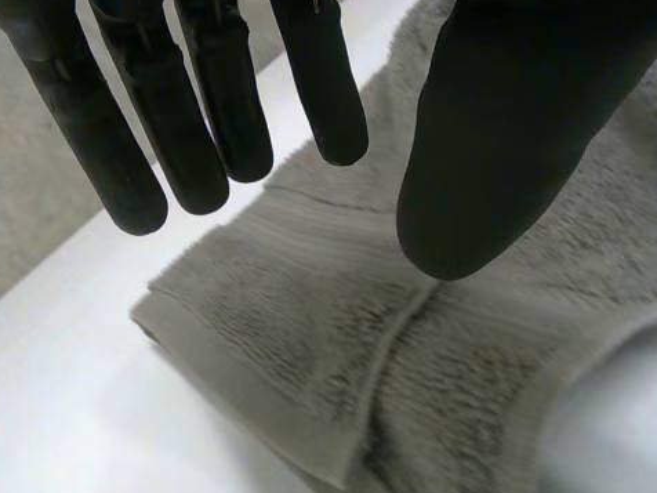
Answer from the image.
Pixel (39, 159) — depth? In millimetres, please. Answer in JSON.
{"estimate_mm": 544}

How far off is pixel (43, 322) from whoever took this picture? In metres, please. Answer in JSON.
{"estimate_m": 0.432}

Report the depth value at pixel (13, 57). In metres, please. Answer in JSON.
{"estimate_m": 0.511}

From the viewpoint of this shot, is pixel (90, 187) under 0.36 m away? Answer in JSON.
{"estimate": false}

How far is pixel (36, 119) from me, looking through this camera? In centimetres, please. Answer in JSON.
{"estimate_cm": 53.4}

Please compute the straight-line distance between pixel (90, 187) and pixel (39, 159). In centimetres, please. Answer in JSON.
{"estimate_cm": 5.8}

